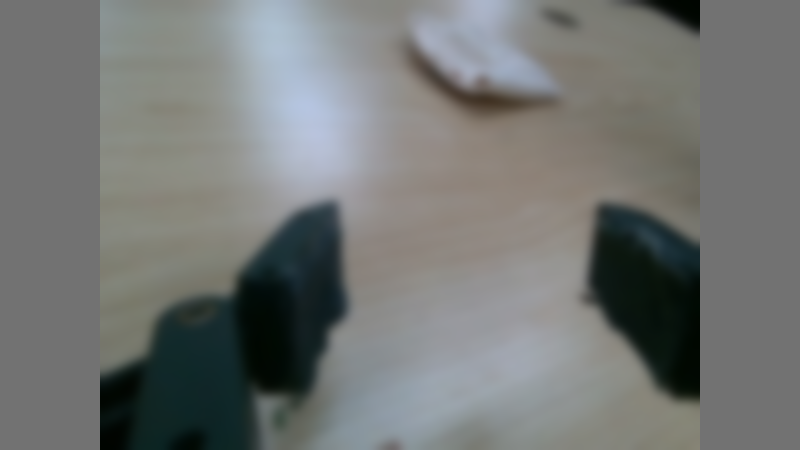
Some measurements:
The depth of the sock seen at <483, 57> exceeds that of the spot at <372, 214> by 105mm.
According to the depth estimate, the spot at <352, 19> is 308mm from the camera.
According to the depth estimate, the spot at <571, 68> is 337mm from the camera.
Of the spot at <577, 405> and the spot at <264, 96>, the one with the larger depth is the spot at <264, 96>.
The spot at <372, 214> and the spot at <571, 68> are 267mm apart.
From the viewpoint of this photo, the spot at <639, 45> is 431mm away.
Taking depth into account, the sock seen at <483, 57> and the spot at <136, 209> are 222mm apart.
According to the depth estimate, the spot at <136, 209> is 145mm from the camera.
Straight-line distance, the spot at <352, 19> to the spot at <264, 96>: 137mm.
